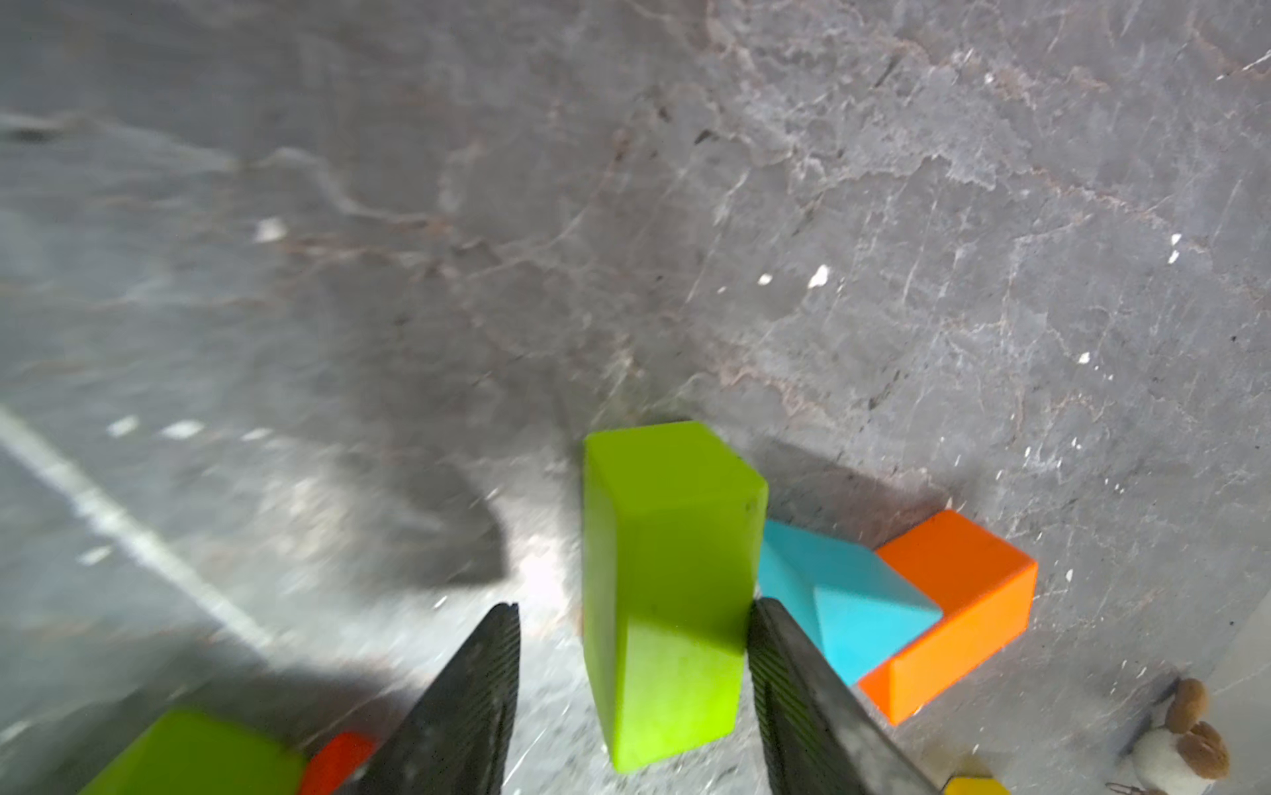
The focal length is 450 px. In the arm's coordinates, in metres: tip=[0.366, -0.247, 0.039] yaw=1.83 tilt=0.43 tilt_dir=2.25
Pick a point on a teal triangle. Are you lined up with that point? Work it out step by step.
Teal triangle: pixel (843, 605)
Spot straight below the gripper: (634, 636)
Offset right in the image ≈ 0.048 m
Offset up in the image ≈ 0.000 m
Image right, in the arm's axes = (cos(yaw), sin(yaw)) = (cos(1.83), sin(1.83)) = (-0.256, 0.967)
Image up, in the arm's axes = (-sin(yaw), cos(yaw)) = (-0.967, -0.256)
Move = offset right × image right + offset up × image up = 0.048 × (-0.256, 0.967) + 0.000 × (-0.967, -0.256) = (-0.012, 0.046) m
Target = tip + move = (0.366, -0.247) + (-0.012, 0.046) = (0.354, -0.201) m
Length of the move = √((-0.012)² + 0.046²) = 0.048 m
Lined up (within 0.02 m)? 0.048 ≥ 0.02, so no
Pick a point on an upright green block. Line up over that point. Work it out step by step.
Upright green block: pixel (670, 586)
Spot straight below the gripper: (634, 636)
Offset right in the image ≈ 0.003 m
Offset up in the image ≈ 0.019 m
Image right, in the arm's axes = (cos(yaw), sin(yaw)) = (cos(1.83), sin(1.83)) = (-0.256, 0.967)
Image up, in the arm's axes = (-sin(yaw), cos(yaw)) = (-0.967, -0.256)
Move = offset right × image right + offset up × image up = 0.003 × (-0.256, 0.967) + 0.019 × (-0.967, -0.256) = (-0.019, -0.002) m
Target = tip + move = (0.366, -0.247) + (-0.019, -0.002) = (0.347, -0.249) m
Length of the move = √((-0.019)² + (-0.002)²) = 0.019 m
Lined up already (within 0.02 m)? 0.019 < 0.02, so yes
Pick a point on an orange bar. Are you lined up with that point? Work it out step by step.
Orange bar: pixel (963, 605)
Spot straight below the gripper: (634, 636)
Offset right in the image ≈ 0.098 m
Offset up in the image ≈ -0.018 m (measured in the arm's xy plane; from this camera angle, the point appears above the landing spot)
Image right, in the arm's axes = (cos(yaw), sin(yaw)) = (cos(1.83), sin(1.83)) = (-0.256, 0.967)
Image up, in the arm's axes = (-sin(yaw), cos(yaw)) = (-0.967, -0.256)
Move = offset right × image right + offset up × image up = 0.098 × (-0.256, 0.967) + (-0.018) × (-0.967, -0.256) = (-0.008, 0.099) m
Target = tip + move = (0.366, -0.247) + (-0.008, 0.099) = (0.358, -0.148) m
Length of the move = √((-0.008)² + 0.099²) = 0.099 m
Lined up (within 0.02 m)? 0.099 ≥ 0.02, so no
